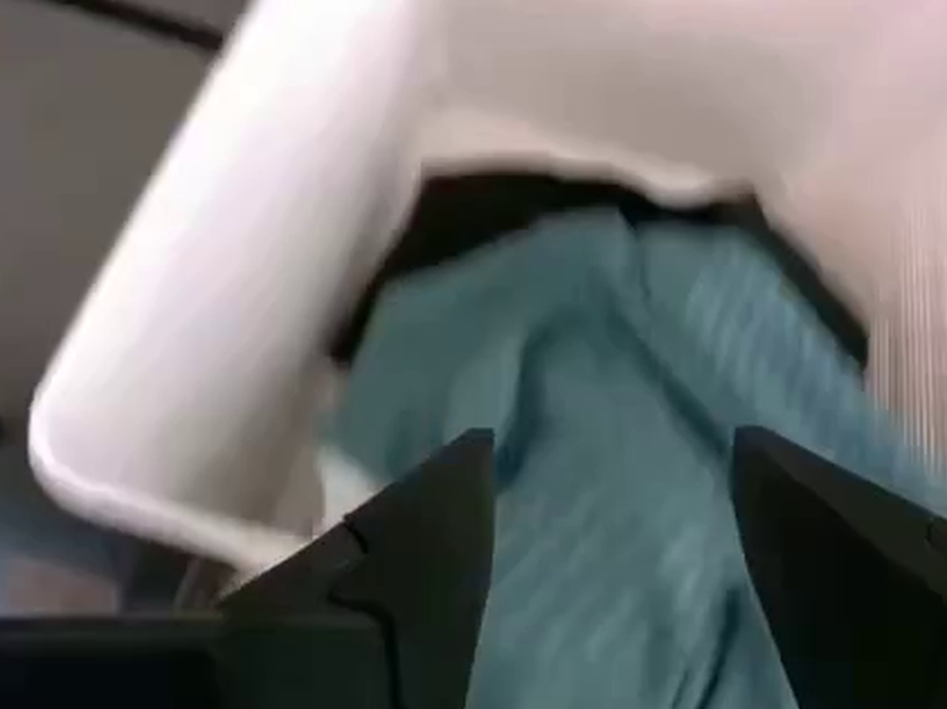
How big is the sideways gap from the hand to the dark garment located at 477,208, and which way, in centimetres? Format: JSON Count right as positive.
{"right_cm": -6}
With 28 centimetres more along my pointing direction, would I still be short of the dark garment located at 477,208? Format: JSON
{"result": true}
